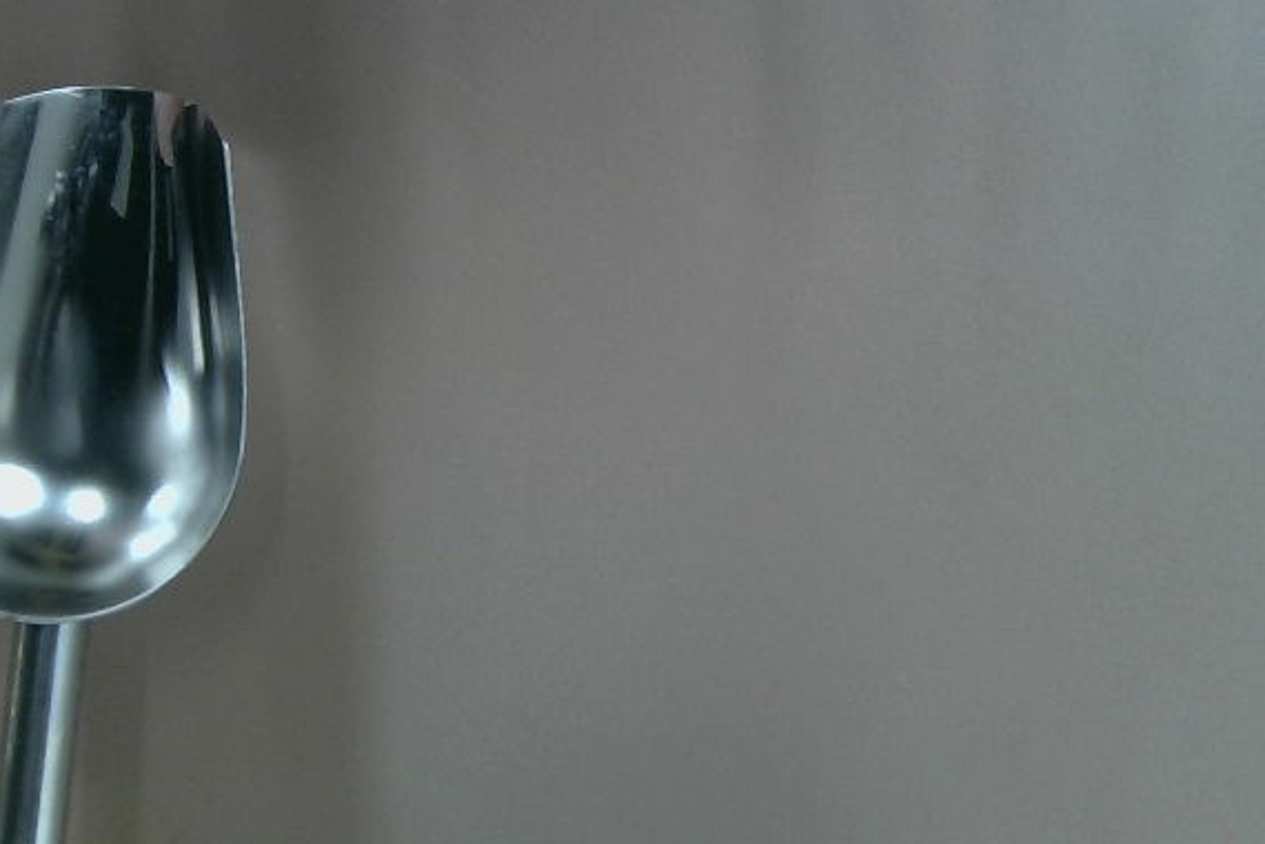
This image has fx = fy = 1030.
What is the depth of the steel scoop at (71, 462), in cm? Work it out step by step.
Physical span ~ 18.4 cm
Opposite edges: (71, 89), (71, 751)
Span in the image = 751 - 89 = 662 px
Distance from the camera = focal length * physical span / span in the image = 1030 * 18.4 / 662 = 28.6 cm
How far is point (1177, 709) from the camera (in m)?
0.34
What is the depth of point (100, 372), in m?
0.29
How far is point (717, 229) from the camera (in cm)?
31.7
